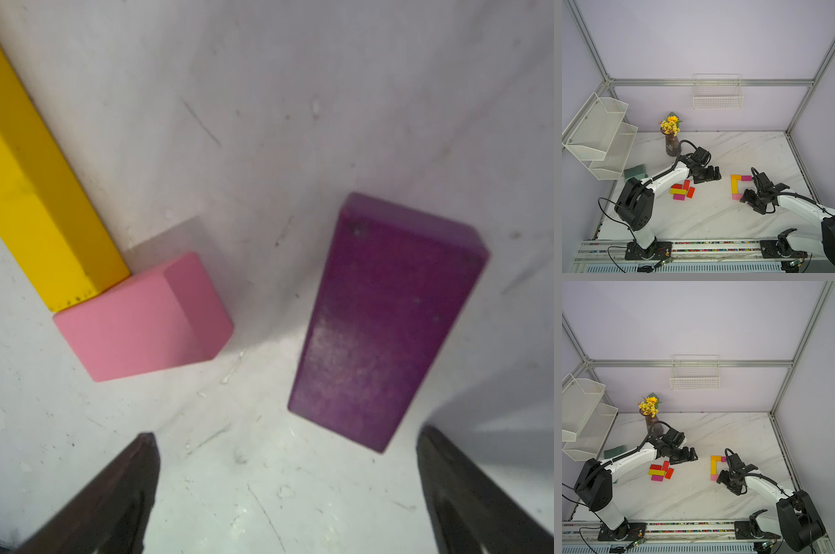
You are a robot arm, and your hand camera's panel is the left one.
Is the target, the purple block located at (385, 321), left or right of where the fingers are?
Right.
